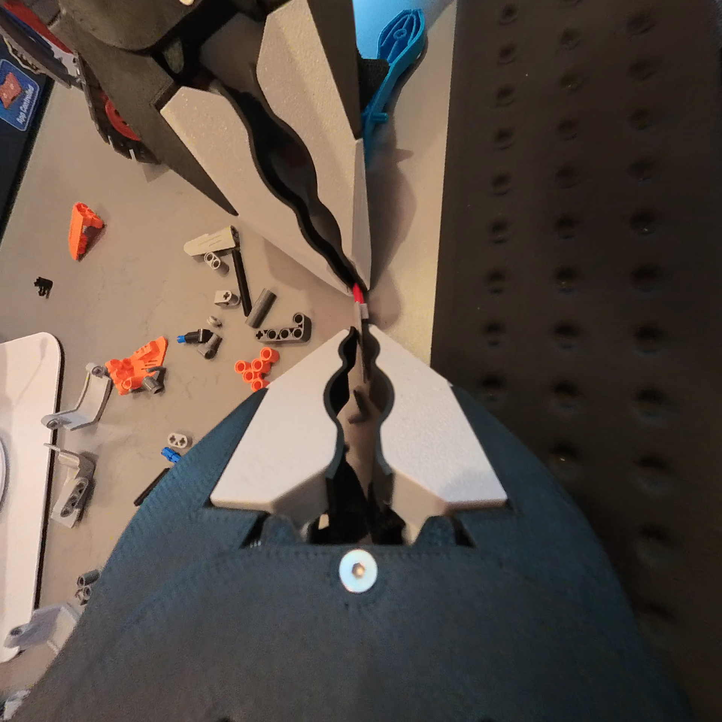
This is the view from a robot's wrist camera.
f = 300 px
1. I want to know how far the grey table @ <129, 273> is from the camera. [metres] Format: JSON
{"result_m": 0.227}
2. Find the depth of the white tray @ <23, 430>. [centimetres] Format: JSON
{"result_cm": 23.1}
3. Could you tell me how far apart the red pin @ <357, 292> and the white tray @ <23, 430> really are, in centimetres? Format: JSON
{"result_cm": 28.0}
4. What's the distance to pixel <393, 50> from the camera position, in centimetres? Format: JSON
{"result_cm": 17.0}
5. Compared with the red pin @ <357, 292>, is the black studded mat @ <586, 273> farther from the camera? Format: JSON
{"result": false}
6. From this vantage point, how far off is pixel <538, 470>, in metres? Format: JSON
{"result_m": 0.069}
